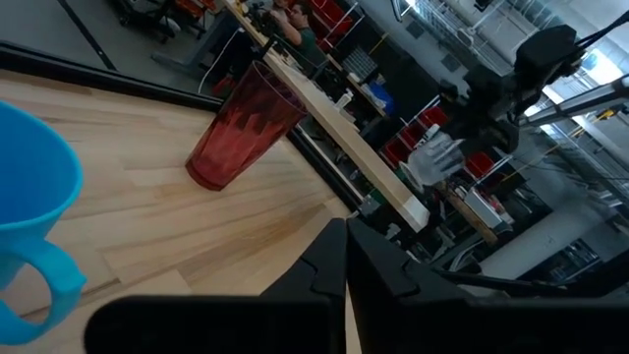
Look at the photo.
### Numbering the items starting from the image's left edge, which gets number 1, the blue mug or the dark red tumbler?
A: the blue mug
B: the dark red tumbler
A: the blue mug

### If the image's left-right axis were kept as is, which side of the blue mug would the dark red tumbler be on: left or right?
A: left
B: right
B: right

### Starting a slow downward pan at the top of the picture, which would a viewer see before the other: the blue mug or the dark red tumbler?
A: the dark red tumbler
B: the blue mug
A: the dark red tumbler

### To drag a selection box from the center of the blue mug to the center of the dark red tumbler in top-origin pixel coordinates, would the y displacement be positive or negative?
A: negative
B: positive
A: negative

